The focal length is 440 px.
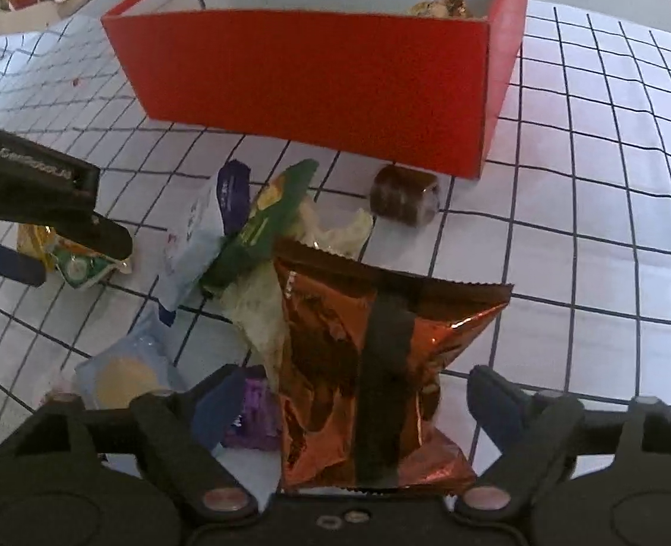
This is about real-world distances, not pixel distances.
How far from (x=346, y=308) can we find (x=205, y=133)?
243 mm

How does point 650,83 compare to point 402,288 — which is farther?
point 650,83

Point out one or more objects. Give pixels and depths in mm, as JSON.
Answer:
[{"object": "dark green packet", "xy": [267, 220], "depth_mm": 180}, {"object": "copper chip bag", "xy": [374, 369], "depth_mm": 123}, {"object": "black grid", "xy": [635, 197], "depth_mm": 228}, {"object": "red box", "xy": [320, 84], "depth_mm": 233}, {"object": "brown roll", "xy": [403, 194], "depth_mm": 221}, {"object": "white-and-blue packet", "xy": [201, 232], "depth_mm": 199}]

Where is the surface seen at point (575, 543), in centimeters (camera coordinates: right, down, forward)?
(3.0, 3.5, 4.2)

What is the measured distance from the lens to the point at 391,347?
0.123m

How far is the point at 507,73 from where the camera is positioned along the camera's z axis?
0.269m

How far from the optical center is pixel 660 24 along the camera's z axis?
78.7 centimetres

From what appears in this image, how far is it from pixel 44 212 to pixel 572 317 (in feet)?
0.818

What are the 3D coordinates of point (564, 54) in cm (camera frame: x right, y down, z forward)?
(20.1, -19.4, 31.8)

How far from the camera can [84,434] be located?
0.072 metres

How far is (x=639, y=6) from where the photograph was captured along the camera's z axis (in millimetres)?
778

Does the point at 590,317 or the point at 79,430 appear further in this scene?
the point at 590,317

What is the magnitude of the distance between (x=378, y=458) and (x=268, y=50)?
0.690 feet

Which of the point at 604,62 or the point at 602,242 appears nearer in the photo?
the point at 602,242

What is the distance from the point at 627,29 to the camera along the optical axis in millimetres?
339

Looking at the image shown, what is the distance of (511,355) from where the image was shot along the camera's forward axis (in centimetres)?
19.2

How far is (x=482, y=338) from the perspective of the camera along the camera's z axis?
199 millimetres

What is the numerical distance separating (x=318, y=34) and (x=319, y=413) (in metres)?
0.176
